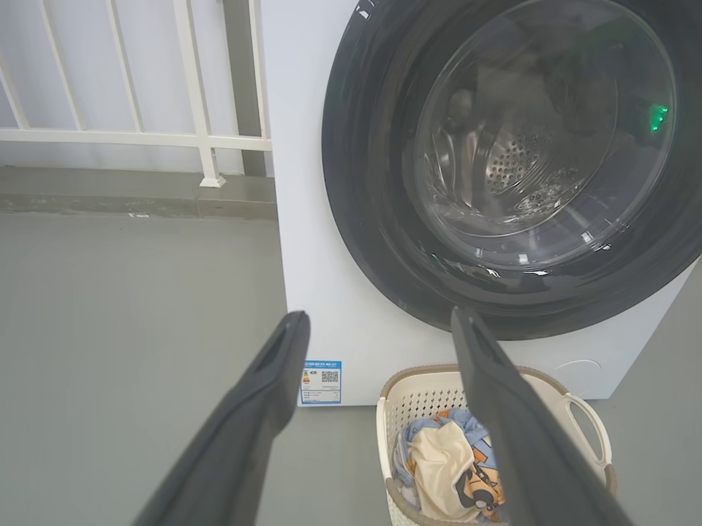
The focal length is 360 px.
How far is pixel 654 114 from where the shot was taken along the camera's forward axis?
370 mm

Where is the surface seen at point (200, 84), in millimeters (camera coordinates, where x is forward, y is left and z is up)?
(1032, 415, 496)

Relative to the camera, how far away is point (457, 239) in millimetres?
469

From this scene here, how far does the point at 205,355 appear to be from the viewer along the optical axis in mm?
734

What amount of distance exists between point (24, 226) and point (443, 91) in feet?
4.258

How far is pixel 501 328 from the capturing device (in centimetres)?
47.8

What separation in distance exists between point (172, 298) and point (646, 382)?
1.047 metres

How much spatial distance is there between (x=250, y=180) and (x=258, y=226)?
18.6cm

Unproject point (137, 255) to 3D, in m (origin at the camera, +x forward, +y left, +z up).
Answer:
(1.022, 0.567, 0.020)

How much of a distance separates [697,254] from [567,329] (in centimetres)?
18.0

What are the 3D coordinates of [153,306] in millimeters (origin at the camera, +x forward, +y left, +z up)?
(853, 436, -97)

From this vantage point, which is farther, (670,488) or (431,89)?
(670,488)

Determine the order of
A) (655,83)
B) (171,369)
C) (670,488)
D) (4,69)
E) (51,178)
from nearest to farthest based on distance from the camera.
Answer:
1. (655,83)
2. (670,488)
3. (171,369)
4. (4,69)
5. (51,178)

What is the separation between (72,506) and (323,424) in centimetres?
34.7

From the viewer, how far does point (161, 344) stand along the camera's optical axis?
757 mm

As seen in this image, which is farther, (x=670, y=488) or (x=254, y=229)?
(x=254, y=229)

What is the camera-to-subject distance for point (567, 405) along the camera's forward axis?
502 mm

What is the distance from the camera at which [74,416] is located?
0.618 metres

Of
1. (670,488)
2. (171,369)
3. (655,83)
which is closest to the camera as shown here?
(655,83)

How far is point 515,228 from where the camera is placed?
48.8 cm

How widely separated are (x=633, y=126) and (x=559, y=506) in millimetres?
496

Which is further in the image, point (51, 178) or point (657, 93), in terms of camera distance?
point (51, 178)

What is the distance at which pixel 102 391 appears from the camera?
661mm
